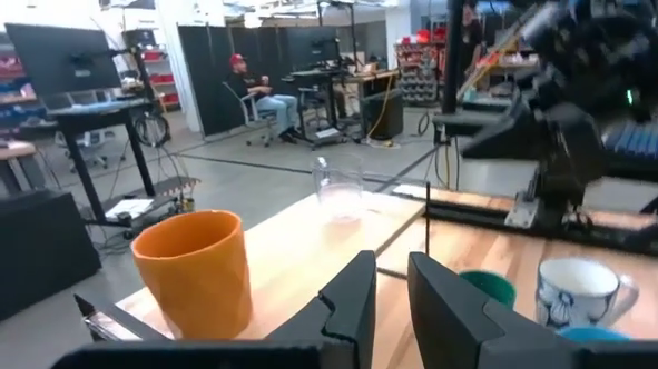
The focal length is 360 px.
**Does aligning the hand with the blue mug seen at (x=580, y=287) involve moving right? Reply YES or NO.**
YES

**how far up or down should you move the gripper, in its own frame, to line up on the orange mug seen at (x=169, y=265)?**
It's 3.0in down.

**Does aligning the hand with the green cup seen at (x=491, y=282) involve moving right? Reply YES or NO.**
YES

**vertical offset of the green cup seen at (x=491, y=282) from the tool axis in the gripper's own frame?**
Shift 7.5in down.

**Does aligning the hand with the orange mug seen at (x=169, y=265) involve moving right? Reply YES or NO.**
NO

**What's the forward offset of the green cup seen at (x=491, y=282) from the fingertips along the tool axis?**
Around 11.6in to go.

